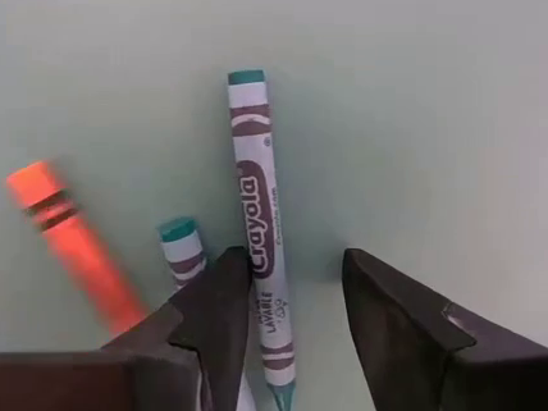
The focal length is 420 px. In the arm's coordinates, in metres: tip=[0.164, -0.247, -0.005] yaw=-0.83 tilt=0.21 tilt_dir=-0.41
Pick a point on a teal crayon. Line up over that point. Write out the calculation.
Teal crayon: pixel (264, 237)
Spot straight below the gripper: (293, 268)
Error right in the image ~ -0.011 m
Error up in the image ~ 0.014 m
Image right, in the arm's axes = (cos(yaw), sin(yaw)) = (cos(-0.83), sin(-0.83)) = (0.675, -0.738)
Image up, in the arm's axes = (-sin(yaw), cos(yaw)) = (0.738, 0.675)
Move = error right * image right + error up * image up = -0.011 * (0.675, -0.738) + 0.014 * (0.738, 0.675) = (0.003, 0.018) m
Goal = tip + move = (0.164, -0.247) + (0.003, 0.018) = (0.167, -0.229) m
Length of the move = sqrt(0.003**2 + 0.018**2) = 0.018 m
Lined up before the move (within 0.02 m)? 0.018 < 0.02, so yes
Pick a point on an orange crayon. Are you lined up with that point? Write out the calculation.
Orange crayon: pixel (74, 243)
Spot straight below the gripper: (293, 268)
Error right in the image ~ -0.055 m
Error up in the image ~ 0.008 m
Image right, in the arm's axes = (cos(yaw), sin(yaw)) = (cos(-0.83), sin(-0.83)) = (0.675, -0.738)
Image up, in the arm's axes = (-sin(yaw), cos(yaw)) = (0.738, 0.675)
Move = error right * image right + error up * image up = -0.055 * (0.675, -0.738) + 0.008 * (0.738, 0.675) = (-0.031, 0.046) m
Goal = tip + move = (0.164, -0.247) + (-0.031, 0.046) = (0.133, -0.201) m
Length of the move = sqrt((-0.031)**2 + 0.046**2) = 0.055 m
Lined up (within 0.02 m)? 0.055 >= 0.02, so no
